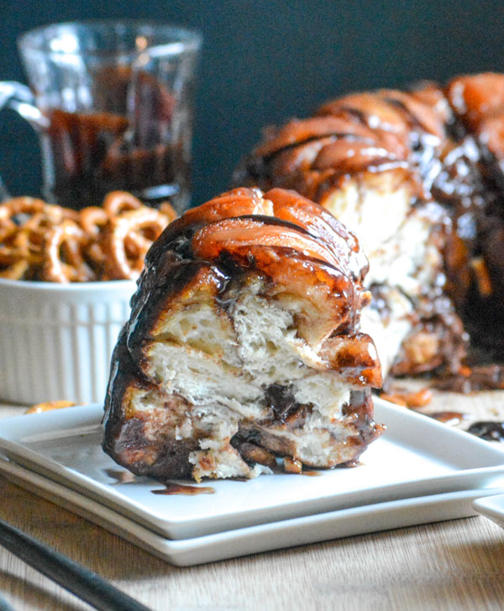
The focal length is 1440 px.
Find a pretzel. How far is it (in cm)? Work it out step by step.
Pixel: (131, 241)
Endpoints: (108, 279), (150, 208)
Size in the image = √((150 - 108)² + (279 - 208)²) = 82 px
Physical size ≈ 3.6 cm
Distance from the camera = focal length × physical size / size in the image = 1440 × 3.6 / 82 = 63.2 cm
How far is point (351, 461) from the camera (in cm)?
52.4
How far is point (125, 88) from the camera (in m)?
0.744
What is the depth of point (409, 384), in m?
0.658
